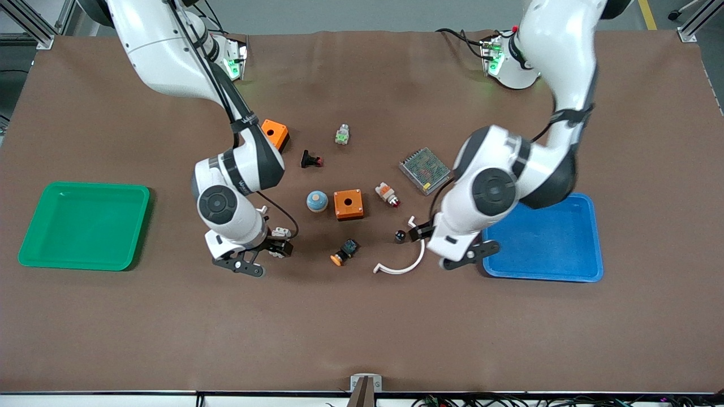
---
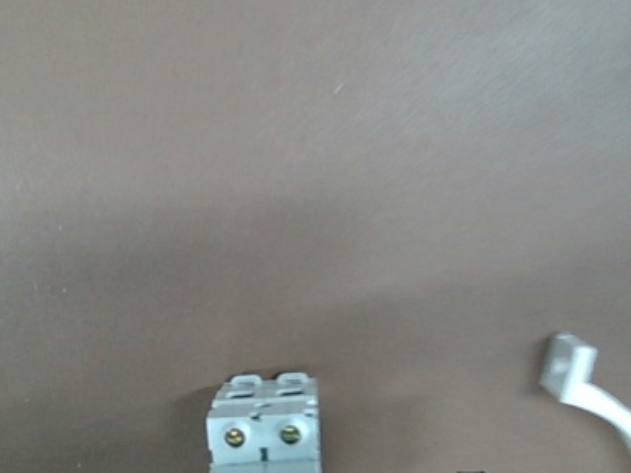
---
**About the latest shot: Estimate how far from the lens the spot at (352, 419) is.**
25 cm

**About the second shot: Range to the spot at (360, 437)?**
25 cm

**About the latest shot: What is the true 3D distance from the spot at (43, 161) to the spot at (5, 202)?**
2 cm

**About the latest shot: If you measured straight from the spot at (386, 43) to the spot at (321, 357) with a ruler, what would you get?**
12 cm

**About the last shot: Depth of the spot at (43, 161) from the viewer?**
23 cm

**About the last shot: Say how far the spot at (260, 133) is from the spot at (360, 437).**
12 cm

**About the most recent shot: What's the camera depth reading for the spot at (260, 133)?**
23 cm

